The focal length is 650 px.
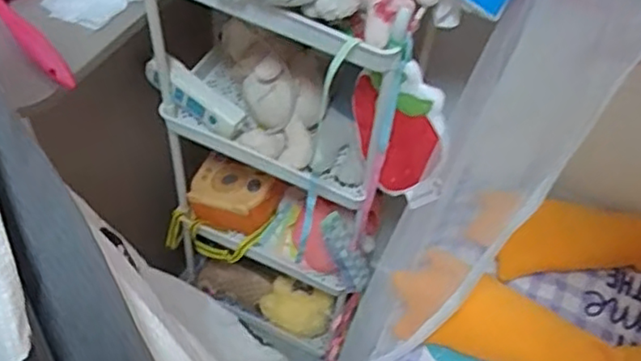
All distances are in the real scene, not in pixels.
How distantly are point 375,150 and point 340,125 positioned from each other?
0.174 metres

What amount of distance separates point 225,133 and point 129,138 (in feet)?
0.687

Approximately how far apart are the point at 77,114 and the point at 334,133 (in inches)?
16.47

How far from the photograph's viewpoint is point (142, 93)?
41.52 inches

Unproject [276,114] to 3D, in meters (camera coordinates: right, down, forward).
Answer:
(-0.068, -0.102, 0.998)

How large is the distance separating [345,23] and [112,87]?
0.439m

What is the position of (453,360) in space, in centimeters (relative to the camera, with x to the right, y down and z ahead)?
(16.2, 21.9, 78.6)

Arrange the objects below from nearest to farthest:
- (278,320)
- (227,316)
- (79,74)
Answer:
(79,74) < (227,316) < (278,320)

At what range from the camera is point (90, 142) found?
1.094 meters

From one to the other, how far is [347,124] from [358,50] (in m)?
0.306

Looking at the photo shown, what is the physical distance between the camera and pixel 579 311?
0.860 meters

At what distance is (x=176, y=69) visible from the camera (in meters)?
1.009

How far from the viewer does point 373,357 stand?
82.7 cm

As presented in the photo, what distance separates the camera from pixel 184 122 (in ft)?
3.430

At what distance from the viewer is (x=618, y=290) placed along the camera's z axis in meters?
0.878

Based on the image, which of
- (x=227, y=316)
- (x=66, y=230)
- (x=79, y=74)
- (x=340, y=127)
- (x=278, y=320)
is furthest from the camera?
(x=278, y=320)

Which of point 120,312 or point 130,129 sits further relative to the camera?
point 130,129

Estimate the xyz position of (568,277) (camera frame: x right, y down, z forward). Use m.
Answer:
(0.334, 0.130, 0.868)

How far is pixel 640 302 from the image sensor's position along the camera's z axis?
2.858ft

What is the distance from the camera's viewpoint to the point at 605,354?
0.744 metres

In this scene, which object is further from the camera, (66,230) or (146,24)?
(146,24)

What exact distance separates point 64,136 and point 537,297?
0.778 metres

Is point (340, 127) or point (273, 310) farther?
point (273, 310)
